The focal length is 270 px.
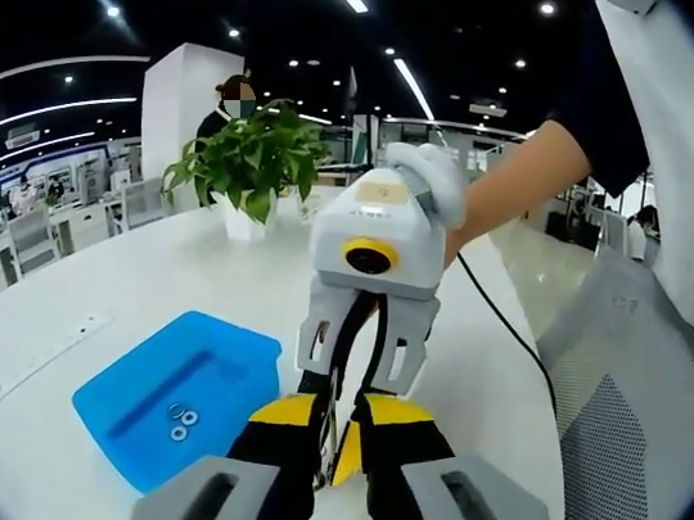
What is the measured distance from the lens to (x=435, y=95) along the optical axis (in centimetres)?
446.7

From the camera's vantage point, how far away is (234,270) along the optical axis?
473mm

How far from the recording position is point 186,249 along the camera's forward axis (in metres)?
0.574

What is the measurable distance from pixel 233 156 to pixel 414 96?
5429 mm

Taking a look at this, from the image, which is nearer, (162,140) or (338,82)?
(162,140)

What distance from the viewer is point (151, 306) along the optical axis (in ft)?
1.096

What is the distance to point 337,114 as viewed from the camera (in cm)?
492.4

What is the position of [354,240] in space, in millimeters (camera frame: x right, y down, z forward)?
(3, -9, 126)

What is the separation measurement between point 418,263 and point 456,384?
174 millimetres

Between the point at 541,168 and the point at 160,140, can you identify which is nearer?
the point at 541,168

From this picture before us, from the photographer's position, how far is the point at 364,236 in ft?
0.405

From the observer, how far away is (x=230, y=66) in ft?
8.721

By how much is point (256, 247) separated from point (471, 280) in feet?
1.509

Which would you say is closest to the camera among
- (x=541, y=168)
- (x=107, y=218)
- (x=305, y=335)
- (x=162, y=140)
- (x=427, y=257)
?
(x=427, y=257)

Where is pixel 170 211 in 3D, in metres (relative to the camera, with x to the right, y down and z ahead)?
(-1.722, -0.501, 2.226)

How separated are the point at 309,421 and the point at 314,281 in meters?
0.108

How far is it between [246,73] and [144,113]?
153.7 centimetres

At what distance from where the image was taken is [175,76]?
6.970 feet

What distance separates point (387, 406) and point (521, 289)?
2.936 metres

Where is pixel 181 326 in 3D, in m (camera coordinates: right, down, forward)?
(-0.166, 0.066, 0.231)

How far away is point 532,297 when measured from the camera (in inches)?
88.43

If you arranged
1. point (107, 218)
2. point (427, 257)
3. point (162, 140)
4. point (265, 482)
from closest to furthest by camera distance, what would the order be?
point (265, 482) < point (427, 257) < point (107, 218) < point (162, 140)

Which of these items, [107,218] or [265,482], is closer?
[265,482]
